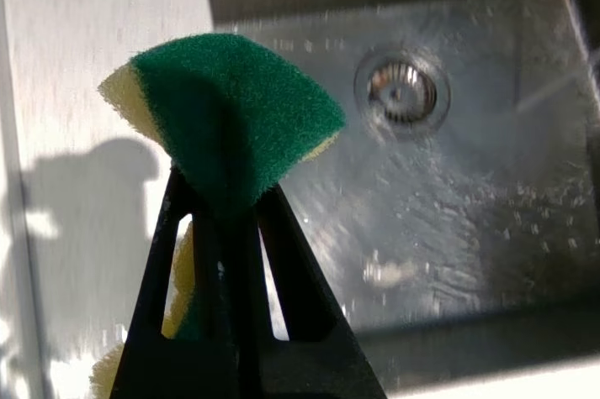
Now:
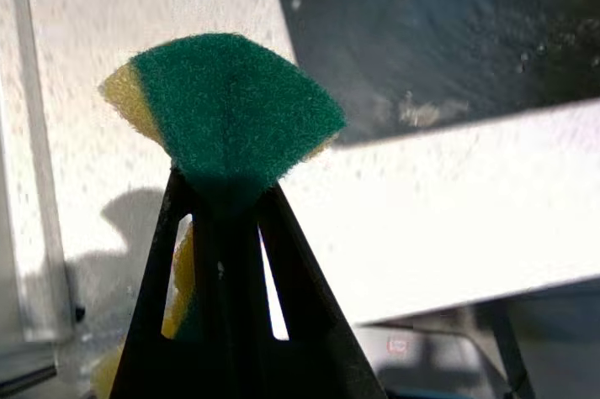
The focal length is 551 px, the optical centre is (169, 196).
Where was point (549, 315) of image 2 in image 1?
hidden
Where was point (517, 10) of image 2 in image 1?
[481, 170]
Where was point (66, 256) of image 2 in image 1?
out of view
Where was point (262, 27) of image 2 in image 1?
hidden
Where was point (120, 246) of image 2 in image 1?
out of view
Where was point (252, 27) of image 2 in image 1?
hidden
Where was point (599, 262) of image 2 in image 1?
out of view
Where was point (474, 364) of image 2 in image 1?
out of view
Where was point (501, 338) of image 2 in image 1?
out of view
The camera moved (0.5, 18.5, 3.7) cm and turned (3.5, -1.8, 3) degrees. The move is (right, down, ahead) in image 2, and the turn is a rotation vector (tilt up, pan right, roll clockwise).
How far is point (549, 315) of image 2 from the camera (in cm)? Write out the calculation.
Same point in image 1: hidden, so can't triangulate
Estimated depth ~ 90.5 cm
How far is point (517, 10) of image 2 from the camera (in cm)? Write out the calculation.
Same point in image 1: (481, 170)
Lens distortion: small
With the camera's turn undone = (481, 170) rotated by (-3.5, 1.8, -3) degrees = (503, 186)
Parallax in y = 186 - 10 = 176 px
Pixels from centre = 186 - 196 = -10 px
Depth = (focal length * move down - pixels from centre * move ahead) / parallax = (551 * 18.5 - (-10) * 3.7) / 176 = (10193.5 - (-37)) / 176 = 10230.5 / 176 = 58.1 cm
